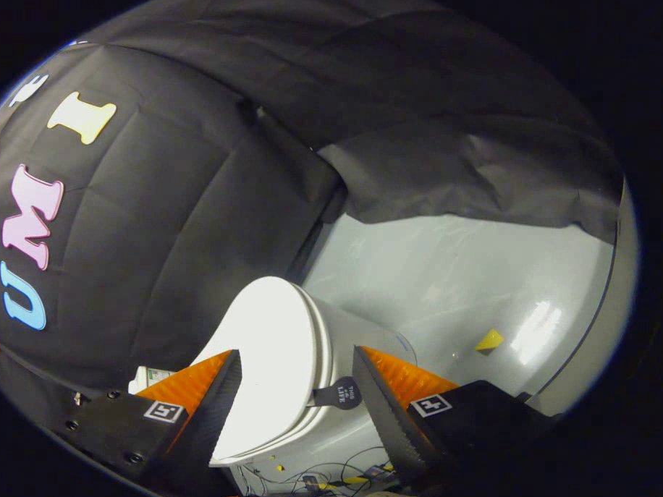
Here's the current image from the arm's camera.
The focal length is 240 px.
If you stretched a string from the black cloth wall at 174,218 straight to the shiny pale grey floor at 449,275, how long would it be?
827 millimeters

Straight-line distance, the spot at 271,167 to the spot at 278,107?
235 millimeters

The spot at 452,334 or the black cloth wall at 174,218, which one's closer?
the spot at 452,334

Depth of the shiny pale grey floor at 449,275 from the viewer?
603 millimeters

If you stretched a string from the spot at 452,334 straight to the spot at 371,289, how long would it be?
322 millimeters

